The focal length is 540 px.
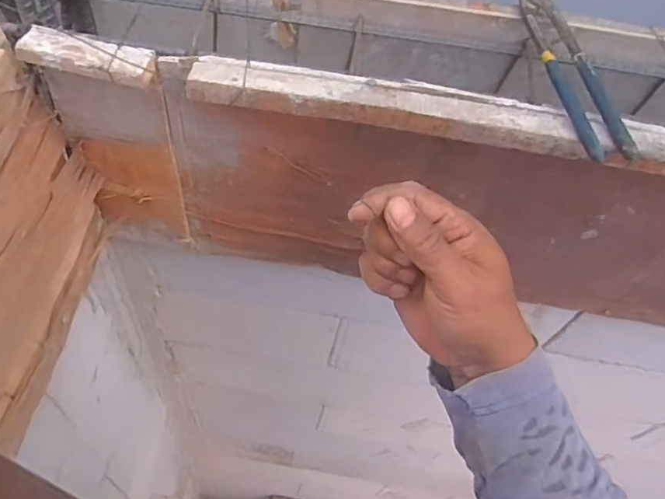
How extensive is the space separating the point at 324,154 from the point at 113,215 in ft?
0.964

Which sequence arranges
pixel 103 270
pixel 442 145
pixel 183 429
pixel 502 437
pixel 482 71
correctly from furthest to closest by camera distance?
pixel 183 429 → pixel 103 270 → pixel 482 71 → pixel 442 145 → pixel 502 437

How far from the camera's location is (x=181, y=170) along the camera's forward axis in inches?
22.19

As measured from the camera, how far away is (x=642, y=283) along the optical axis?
649 millimetres

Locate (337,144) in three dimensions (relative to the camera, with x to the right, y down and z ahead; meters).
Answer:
(0.004, -0.100, 0.503)

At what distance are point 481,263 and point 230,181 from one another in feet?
1.035

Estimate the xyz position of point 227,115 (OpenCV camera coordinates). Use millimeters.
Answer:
(-100, -127, 494)

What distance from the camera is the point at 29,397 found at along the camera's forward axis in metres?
0.529

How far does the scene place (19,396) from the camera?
0.511 meters

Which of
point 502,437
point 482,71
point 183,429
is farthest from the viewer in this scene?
point 183,429

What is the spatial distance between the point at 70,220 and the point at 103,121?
11.1 cm

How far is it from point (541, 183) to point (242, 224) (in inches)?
12.94

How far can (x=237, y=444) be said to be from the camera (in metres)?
1.568

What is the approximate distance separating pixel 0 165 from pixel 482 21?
455 millimetres

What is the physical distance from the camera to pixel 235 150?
531 millimetres

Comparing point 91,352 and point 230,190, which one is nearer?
point 230,190

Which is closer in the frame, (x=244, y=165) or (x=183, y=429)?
(x=244, y=165)

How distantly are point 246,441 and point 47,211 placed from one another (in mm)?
1183

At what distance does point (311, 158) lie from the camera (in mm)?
531

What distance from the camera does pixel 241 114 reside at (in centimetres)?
49.3

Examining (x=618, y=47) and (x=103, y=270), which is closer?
(x=618, y=47)

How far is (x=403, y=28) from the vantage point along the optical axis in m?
0.512

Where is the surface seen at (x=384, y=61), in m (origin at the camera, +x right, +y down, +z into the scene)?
(0.055, -0.200, 0.564)
